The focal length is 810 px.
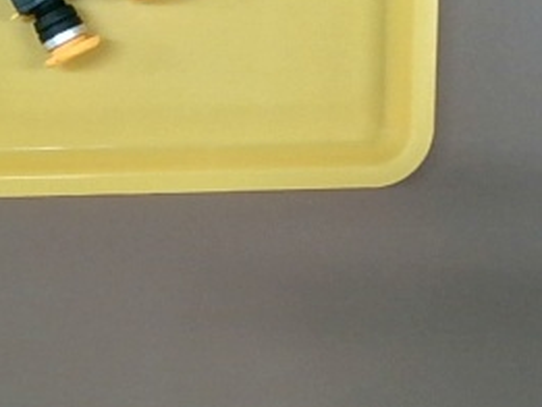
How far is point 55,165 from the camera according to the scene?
0.514 metres

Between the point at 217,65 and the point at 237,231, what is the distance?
113mm

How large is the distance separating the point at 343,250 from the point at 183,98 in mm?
150

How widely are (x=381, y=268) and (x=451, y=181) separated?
0.248ft

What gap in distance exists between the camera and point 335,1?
515 mm

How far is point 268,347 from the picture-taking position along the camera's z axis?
0.573 m

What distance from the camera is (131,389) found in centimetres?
57.1

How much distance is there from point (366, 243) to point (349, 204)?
0.030 m

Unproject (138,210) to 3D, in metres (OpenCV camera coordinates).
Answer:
(-0.090, 0.005, 0.537)

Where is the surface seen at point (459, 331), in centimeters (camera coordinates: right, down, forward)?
(12.9, 8.8, 58.3)

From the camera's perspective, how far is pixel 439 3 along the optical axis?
1.709 feet

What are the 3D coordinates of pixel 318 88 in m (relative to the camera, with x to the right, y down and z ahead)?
(0.030, -0.076, 0.530)

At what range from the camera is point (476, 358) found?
1.935 ft

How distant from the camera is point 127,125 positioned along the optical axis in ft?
1.716

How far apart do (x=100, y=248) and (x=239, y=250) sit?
0.310 ft

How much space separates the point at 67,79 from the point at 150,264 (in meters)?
0.137

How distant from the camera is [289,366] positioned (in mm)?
578

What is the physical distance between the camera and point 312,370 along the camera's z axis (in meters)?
0.581
